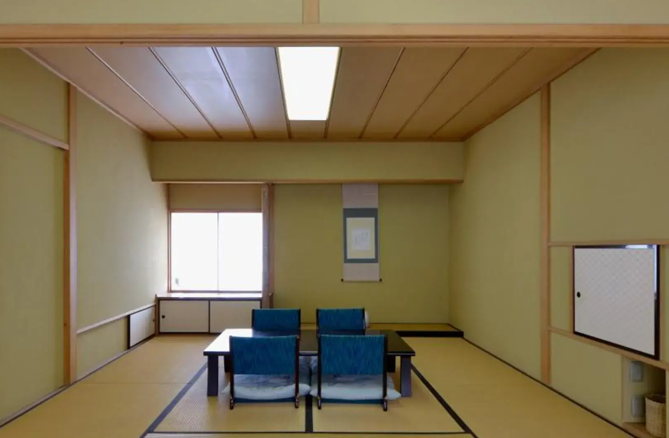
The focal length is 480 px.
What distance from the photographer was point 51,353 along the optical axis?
397 centimetres

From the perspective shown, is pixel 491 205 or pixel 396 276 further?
pixel 396 276

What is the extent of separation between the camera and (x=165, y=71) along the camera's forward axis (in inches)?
154

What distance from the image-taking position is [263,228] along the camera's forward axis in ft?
23.2

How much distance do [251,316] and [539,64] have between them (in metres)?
4.72

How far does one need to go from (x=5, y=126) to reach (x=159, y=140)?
3.18 metres

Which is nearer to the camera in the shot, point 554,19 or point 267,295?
point 554,19

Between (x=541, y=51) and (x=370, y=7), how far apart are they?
2.17 m

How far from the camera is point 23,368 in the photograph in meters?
3.52

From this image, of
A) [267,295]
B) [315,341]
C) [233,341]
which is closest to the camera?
[233,341]

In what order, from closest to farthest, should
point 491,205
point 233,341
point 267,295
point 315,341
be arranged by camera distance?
point 233,341 < point 315,341 < point 491,205 < point 267,295

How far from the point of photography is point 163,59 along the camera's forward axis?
3641mm

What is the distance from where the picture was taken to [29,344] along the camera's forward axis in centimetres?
363

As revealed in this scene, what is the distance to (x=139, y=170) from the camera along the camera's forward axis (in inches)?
238

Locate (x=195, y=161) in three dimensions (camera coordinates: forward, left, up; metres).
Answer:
(6.51, 1.90, 0.77)

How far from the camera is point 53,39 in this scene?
1.99 m

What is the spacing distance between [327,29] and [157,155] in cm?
514

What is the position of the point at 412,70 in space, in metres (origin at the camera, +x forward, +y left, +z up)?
(3.94, -0.62, 1.18)

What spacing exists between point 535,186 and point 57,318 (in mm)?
4476

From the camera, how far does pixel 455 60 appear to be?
147 inches

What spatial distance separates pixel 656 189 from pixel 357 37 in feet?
7.23

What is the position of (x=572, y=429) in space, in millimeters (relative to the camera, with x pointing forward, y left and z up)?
(3243, -1609, -1440)

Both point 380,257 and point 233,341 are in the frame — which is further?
point 380,257
